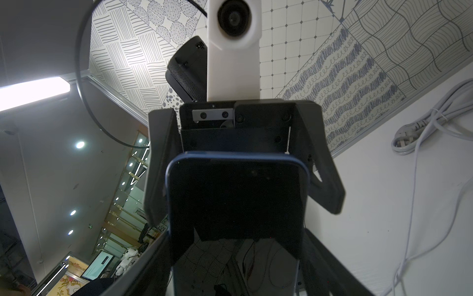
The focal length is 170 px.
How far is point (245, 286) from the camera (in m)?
0.088
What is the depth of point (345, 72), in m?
0.505
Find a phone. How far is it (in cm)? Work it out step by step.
Pixel: (237, 196)
Endpoints: (169, 223), (303, 225)
Size in pixels = sqrt((303 - 169)^2 + (225 - 223)^2) = 134 px
True size: about 6.8 cm
Depth = focal length * true size / size in pixels = 170 * 6.8 / 134 = 8.6 cm
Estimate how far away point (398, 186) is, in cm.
34.5
